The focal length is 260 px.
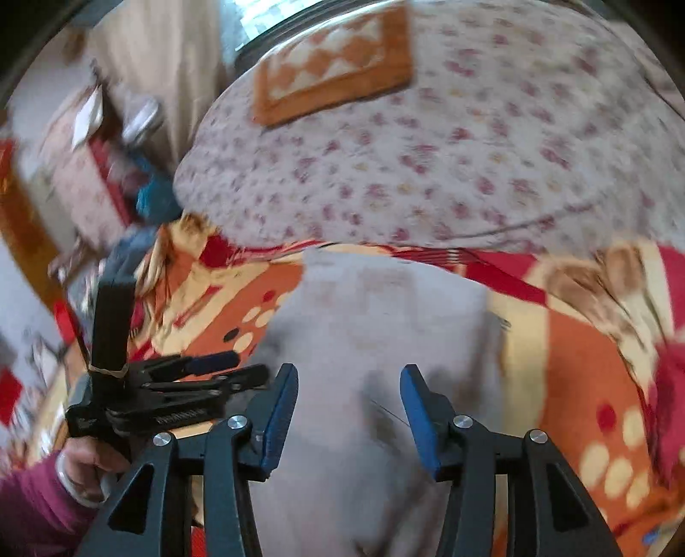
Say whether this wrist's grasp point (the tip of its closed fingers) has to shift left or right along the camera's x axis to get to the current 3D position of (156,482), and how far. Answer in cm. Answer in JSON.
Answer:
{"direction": "left", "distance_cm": 5.2}

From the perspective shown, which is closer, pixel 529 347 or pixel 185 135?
pixel 529 347

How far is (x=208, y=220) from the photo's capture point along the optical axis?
0.73 metres

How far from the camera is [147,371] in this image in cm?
17.4

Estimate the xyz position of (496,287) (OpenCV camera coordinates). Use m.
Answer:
(0.211, -0.022, 0.323)

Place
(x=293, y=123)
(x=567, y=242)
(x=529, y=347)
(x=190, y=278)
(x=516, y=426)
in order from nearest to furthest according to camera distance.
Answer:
(x=516, y=426), (x=529, y=347), (x=567, y=242), (x=293, y=123), (x=190, y=278)

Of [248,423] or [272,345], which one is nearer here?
[248,423]

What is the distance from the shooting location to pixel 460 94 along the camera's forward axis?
0.32 m

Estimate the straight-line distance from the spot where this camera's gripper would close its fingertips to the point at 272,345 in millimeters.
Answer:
143

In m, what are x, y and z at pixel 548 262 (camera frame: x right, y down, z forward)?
(0.308, -0.061, 0.308)

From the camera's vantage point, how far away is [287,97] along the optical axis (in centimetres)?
45.0

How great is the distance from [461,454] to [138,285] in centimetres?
74.6

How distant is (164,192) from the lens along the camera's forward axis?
0.90m

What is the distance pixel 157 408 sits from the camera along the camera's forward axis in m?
0.12

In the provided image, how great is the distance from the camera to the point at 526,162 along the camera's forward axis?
11.94 inches

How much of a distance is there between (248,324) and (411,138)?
427 millimetres

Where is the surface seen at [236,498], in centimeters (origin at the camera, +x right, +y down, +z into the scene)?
(-2.6, 4.8, 4.8)

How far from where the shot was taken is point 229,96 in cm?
53.4

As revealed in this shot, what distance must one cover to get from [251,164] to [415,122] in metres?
0.44

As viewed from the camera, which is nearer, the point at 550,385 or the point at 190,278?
the point at 550,385

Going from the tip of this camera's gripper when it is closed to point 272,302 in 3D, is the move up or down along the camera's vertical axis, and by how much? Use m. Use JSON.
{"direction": "up", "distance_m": 0.037}

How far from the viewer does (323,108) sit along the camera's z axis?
0.44 m

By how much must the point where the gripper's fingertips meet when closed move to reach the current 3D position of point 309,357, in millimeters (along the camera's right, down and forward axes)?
(-32, 11, 96)

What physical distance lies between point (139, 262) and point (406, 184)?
70.9 cm

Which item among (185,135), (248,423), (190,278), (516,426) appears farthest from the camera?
(185,135)

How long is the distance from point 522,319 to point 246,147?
0.72 meters

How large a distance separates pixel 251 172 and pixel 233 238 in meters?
0.19
